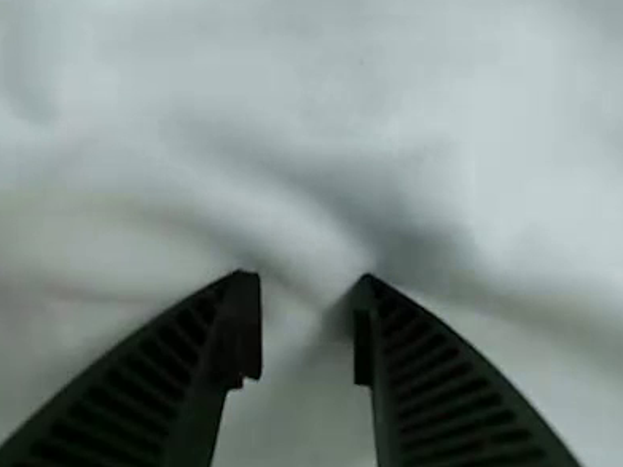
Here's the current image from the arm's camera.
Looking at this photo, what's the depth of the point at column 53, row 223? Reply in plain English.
The point at column 53, row 223 appears at a camera distance of 11.9 cm.
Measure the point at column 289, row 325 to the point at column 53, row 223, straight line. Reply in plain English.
The point at column 53, row 223 lies at a distance from the point at column 289, row 325 of about 4.4 cm.
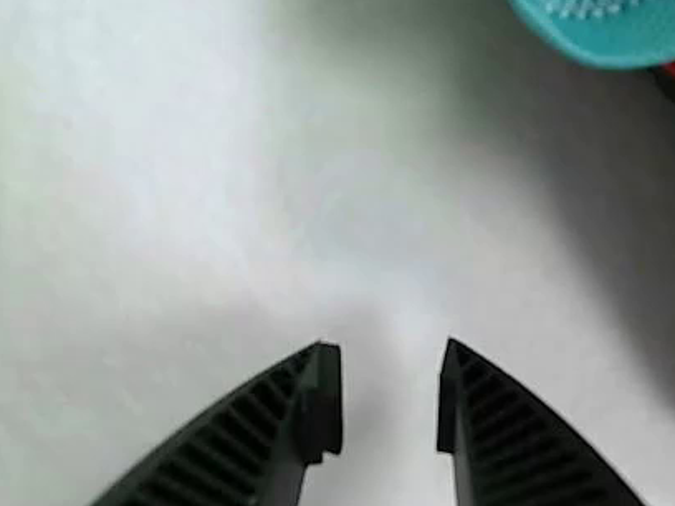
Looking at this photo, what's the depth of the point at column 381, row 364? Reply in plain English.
The point at column 381, row 364 appears at a camera distance of 14.2 cm.
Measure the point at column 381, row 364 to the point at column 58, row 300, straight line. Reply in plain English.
The point at column 58, row 300 lies at a distance from the point at column 381, row 364 of about 6.3 cm.
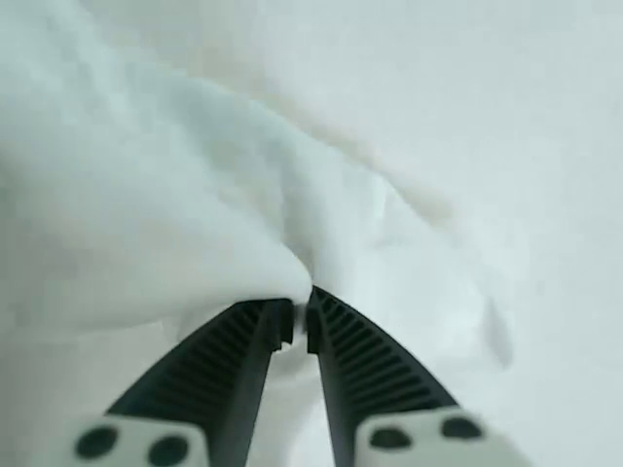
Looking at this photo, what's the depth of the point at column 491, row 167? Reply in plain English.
The point at column 491, row 167 appears at a camera distance of 18.0 cm.
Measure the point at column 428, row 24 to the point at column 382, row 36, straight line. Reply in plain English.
The point at column 382, row 36 lies at a distance from the point at column 428, row 24 of about 1.8 cm.
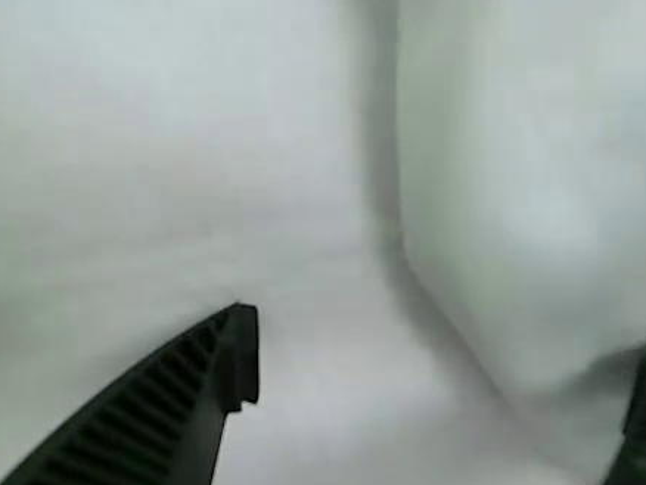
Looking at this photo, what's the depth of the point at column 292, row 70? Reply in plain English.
The point at column 292, row 70 appears at a camera distance of 11.2 cm.
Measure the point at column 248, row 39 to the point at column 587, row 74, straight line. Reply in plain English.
The point at column 587, row 74 lies at a distance from the point at column 248, row 39 of about 5.6 cm.
